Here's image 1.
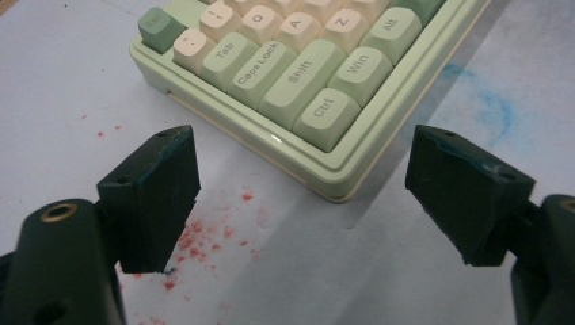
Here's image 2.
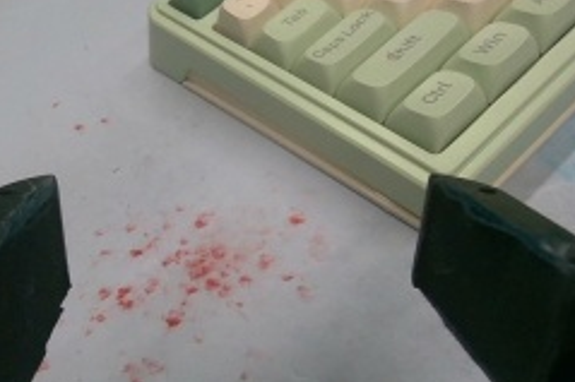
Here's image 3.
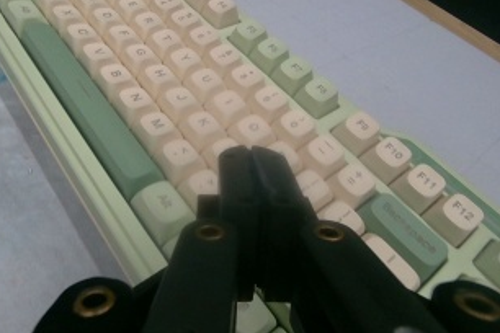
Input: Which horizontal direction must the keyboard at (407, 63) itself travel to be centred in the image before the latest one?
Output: Left.
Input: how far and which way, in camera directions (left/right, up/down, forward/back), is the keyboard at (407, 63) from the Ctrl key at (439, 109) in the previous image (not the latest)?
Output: 0.4 centimeters to the left, 1.6 centimeters up, 1.1 centimeters forward.
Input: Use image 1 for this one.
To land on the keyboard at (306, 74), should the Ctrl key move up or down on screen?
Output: Up.
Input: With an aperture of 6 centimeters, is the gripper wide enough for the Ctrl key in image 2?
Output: Yes.
